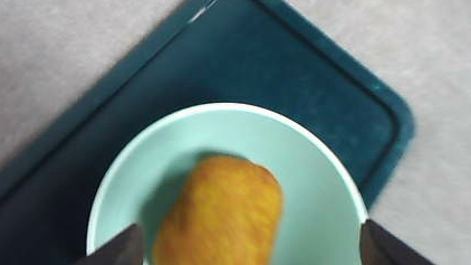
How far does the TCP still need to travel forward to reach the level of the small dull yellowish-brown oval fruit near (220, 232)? 8.7 cm or so.
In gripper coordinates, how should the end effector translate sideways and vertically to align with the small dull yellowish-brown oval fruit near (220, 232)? You'd move 1.6 cm left and 5.6 cm down.
